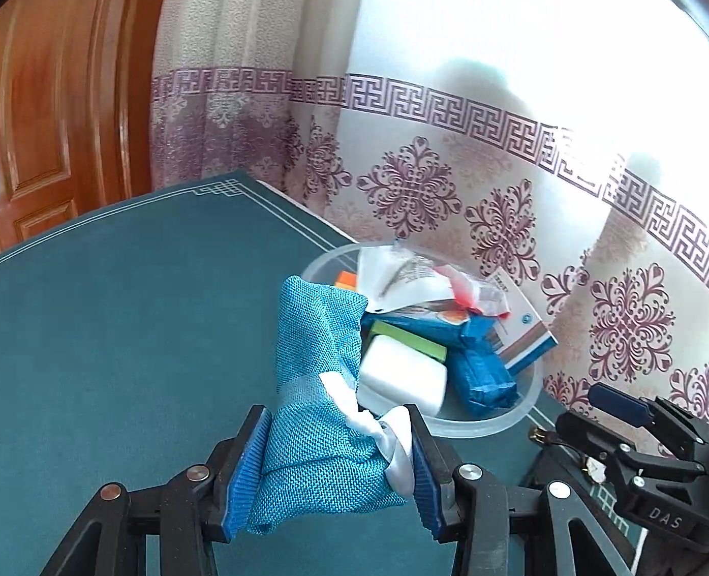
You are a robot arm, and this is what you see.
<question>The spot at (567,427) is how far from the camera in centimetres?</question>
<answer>13.6</answer>
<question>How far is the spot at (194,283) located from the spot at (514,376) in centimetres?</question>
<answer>30.9</answer>
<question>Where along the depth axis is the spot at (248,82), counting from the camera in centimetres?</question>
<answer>42.9</answer>
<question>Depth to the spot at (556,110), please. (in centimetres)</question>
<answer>23.2</answer>
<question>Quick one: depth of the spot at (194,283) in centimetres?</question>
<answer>27.6</answer>
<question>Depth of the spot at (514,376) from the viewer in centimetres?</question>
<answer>24.2</answer>
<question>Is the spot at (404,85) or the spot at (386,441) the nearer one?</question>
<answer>spot at (386,441)</answer>
